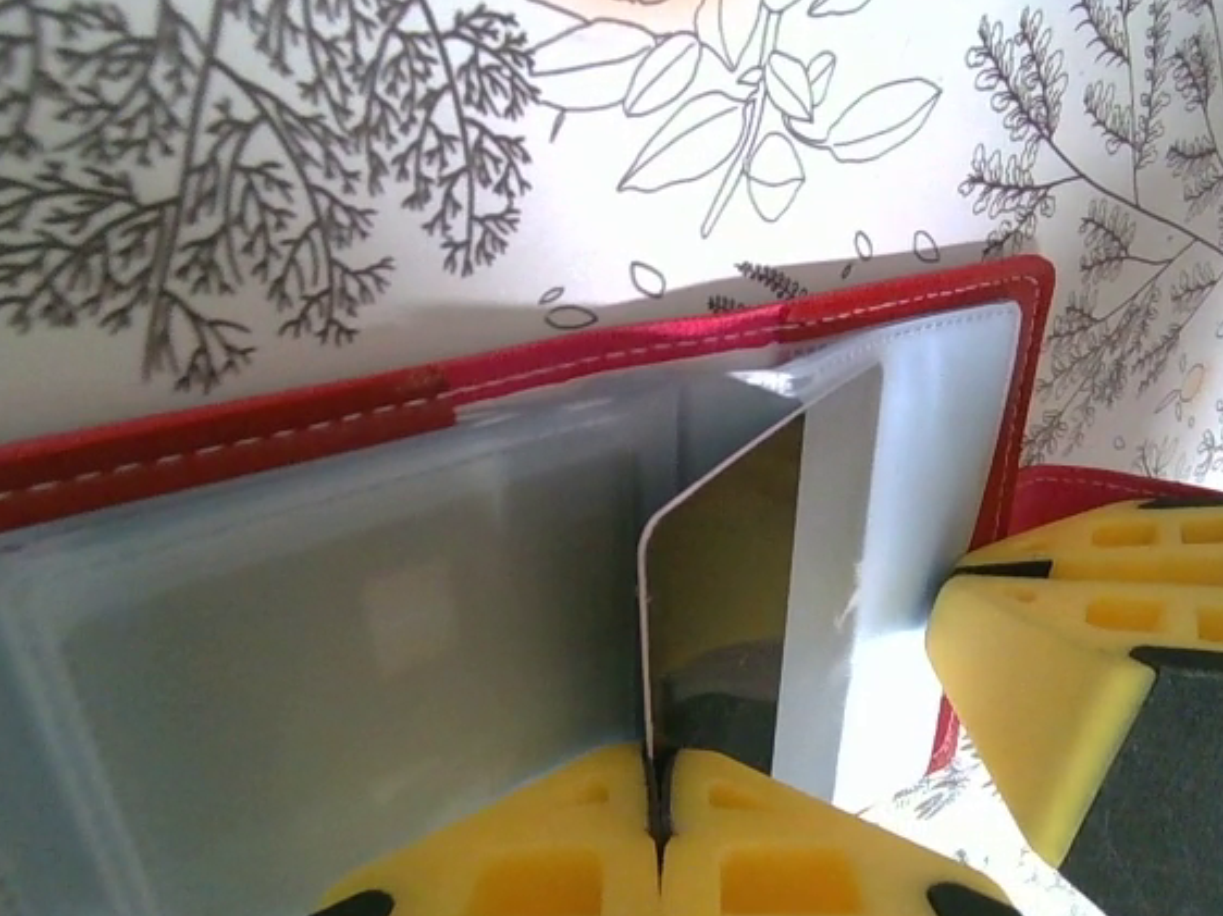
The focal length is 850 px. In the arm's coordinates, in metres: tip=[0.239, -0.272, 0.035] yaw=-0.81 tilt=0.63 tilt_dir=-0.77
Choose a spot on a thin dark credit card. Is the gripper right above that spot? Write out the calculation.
Thin dark credit card: pixel (736, 592)
Where the gripper would land: (598, 734)
Offset right in the image ≈ 0.017 m
Offset up in the image ≈ 0.017 m
Image right, in the arm's axes = (cos(yaw), sin(yaw)) = (cos(-0.81), sin(-0.81)) = (0.689, -0.724)
Image up, in the arm's axes = (-sin(yaw), cos(yaw)) = (0.724, 0.689)
Move = offset right · image right + offset up · image up = 0.017 · (0.689, -0.724) + 0.017 · (0.724, 0.689) = (0.024, -0.001) m
Goal = tip + move = (0.239, -0.272) + (0.024, -0.001) = (0.263, -0.273) m
Distance to move = √(0.024² + (-0.001)²) = 0.024 m
Lined up (within 0.02 m)? 0.024 ≥ 0.02, so no
